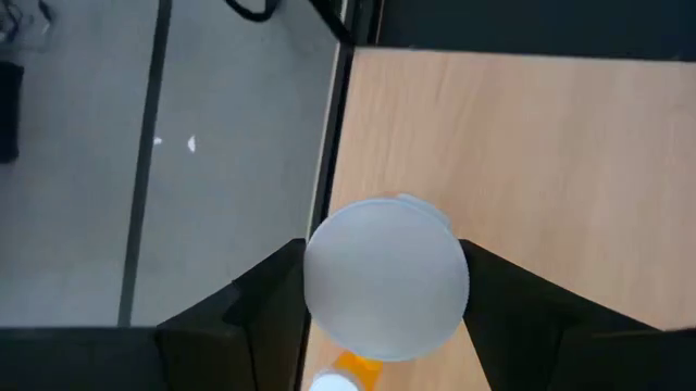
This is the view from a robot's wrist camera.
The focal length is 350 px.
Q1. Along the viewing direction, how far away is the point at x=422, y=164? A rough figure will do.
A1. 0.20 metres

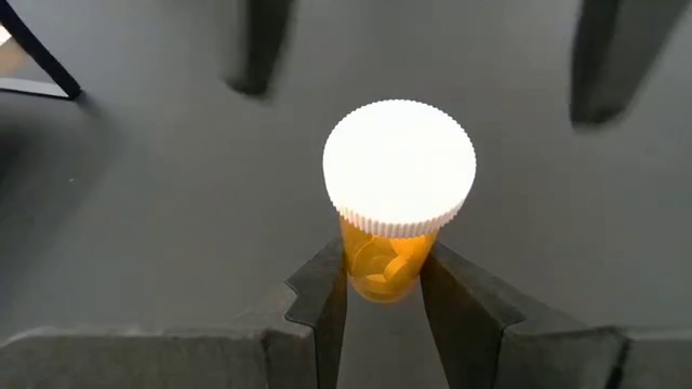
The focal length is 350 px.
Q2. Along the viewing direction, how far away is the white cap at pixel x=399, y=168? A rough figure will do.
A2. 0.07 metres

